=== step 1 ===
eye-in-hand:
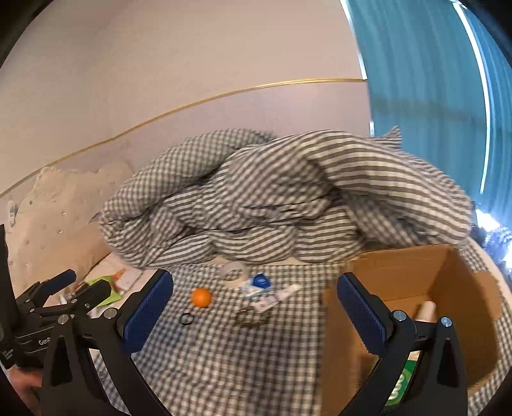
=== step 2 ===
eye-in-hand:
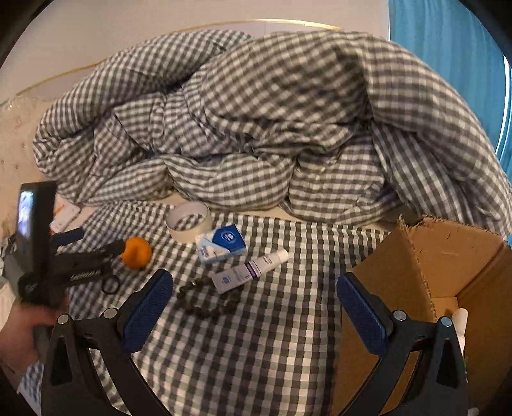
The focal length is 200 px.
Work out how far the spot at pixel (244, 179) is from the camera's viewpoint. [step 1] That's 48.3 centimeters.
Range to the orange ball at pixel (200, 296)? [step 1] About 45.9 centimeters.
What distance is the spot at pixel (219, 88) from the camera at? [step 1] I'd estimate 112.6 centimeters.
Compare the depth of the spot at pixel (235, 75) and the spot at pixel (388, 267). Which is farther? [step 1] That would be the spot at pixel (235, 75).
